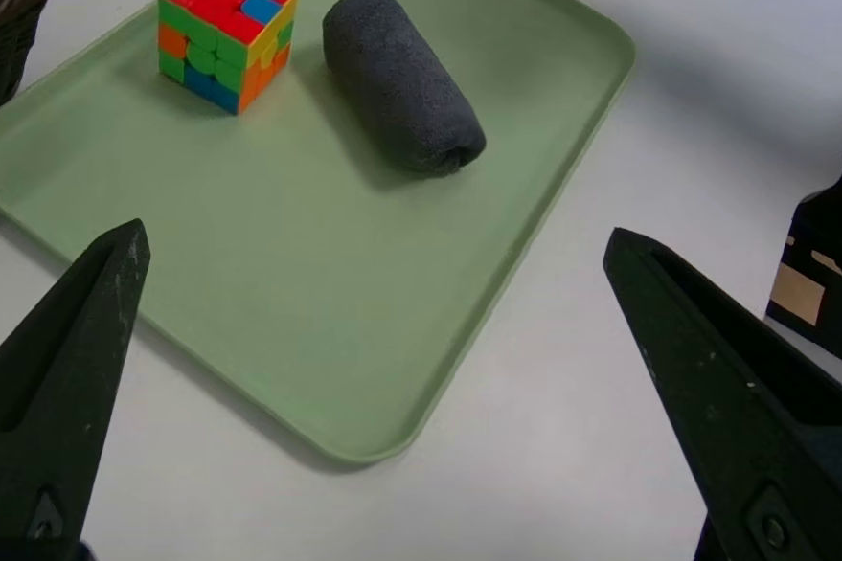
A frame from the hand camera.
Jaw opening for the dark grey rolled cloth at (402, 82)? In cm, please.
That'd be about 5.6 cm.
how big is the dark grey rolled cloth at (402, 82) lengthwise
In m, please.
0.120 m, roughly.
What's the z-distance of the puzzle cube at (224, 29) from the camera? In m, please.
Roughly 0.312 m.
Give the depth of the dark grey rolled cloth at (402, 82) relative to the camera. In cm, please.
That's 33.5 cm.
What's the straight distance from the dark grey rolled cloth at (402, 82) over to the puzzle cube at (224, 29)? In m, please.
Close to 0.098 m.
